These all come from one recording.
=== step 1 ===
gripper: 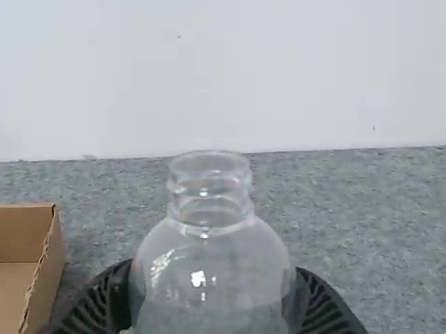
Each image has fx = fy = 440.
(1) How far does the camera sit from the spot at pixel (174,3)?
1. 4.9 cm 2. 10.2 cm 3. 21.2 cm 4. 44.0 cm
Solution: 4
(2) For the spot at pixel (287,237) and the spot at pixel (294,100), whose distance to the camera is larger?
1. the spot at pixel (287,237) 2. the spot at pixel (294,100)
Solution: 2
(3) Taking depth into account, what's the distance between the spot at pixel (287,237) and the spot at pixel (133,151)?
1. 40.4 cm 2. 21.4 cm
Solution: 2
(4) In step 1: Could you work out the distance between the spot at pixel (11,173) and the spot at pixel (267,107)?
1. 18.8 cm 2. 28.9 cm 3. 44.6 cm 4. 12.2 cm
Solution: 2
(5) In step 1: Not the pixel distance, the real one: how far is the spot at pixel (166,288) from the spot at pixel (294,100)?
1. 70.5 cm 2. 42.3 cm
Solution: 2
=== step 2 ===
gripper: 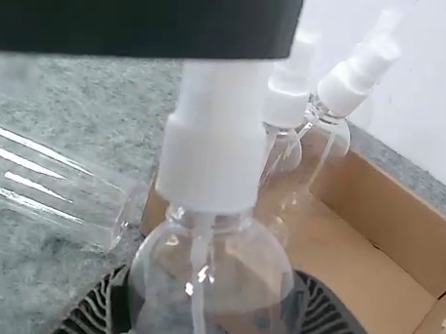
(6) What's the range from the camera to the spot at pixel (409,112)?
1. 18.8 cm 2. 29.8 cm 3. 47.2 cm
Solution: 3
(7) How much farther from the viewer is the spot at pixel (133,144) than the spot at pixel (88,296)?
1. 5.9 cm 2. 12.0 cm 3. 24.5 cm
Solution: 3
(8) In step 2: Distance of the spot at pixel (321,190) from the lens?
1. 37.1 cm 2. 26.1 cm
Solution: 1
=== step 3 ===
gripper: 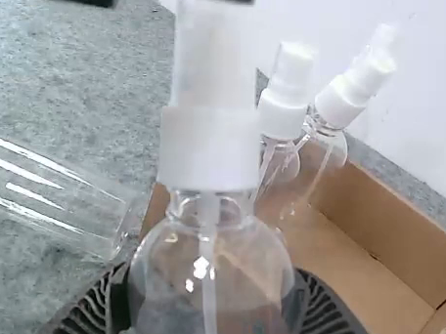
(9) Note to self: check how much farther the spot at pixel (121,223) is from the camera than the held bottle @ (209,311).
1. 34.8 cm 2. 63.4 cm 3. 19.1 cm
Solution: 3
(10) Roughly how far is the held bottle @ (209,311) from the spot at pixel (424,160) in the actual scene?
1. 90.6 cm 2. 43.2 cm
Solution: 2
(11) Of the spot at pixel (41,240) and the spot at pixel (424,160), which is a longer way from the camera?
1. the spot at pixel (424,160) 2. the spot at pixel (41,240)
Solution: 1
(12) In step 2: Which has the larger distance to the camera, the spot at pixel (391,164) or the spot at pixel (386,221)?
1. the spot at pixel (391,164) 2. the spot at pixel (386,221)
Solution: 1
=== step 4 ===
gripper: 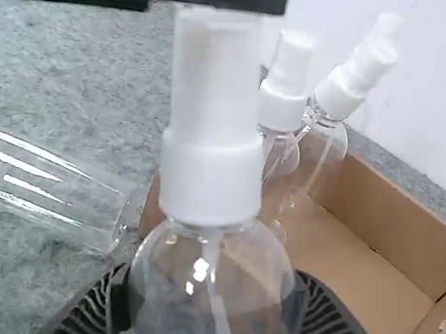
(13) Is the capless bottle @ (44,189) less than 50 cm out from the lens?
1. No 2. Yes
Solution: 2
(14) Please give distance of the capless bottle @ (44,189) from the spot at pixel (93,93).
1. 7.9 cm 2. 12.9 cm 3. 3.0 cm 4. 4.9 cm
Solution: 2
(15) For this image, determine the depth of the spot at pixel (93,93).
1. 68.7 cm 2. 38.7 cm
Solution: 2
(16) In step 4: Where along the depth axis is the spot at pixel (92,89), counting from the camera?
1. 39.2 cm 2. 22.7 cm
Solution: 1
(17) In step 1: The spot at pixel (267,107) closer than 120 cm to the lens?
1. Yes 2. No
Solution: 1
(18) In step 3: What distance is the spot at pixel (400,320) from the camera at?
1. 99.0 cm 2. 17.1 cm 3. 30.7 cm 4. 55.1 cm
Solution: 3
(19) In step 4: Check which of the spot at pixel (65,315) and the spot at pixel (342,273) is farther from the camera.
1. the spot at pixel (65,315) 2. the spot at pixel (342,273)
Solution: 2
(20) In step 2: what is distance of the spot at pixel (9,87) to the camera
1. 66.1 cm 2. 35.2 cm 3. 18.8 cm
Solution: 2
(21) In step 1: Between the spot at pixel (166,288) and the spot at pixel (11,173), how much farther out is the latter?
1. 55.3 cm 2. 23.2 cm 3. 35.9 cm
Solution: 3
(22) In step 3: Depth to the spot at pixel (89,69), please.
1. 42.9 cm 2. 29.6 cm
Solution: 1
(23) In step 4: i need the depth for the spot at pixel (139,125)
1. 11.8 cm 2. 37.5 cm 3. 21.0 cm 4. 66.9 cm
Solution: 2
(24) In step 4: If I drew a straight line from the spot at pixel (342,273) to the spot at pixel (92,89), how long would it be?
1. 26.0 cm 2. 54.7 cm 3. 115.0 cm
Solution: 1
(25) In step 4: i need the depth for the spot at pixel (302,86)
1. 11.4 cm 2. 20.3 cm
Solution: 2
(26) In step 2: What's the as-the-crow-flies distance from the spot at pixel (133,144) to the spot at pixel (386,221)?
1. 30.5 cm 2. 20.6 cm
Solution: 2
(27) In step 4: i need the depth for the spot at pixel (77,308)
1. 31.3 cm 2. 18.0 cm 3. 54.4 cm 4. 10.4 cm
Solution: 4
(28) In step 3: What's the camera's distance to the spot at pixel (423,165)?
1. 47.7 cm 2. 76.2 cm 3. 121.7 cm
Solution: 1
